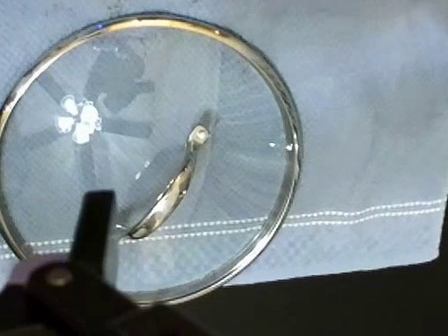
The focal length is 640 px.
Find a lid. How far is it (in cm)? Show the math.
Location: (135, 168)
Opposite edges: (7, 99), (290, 207)
Size in pixels = sqrt((290 - 7)**2 + (207 - 99)**2) = 303 px
Real size ~ 25.4 cm
Depth = focal length * real size / size in pixels = 640 * 25.4 / 303 = 53.7 cm
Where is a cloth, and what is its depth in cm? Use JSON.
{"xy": [363, 50], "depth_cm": 51.9}
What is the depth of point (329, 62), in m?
0.518
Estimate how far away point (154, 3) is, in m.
0.475
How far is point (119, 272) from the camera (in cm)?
55.7
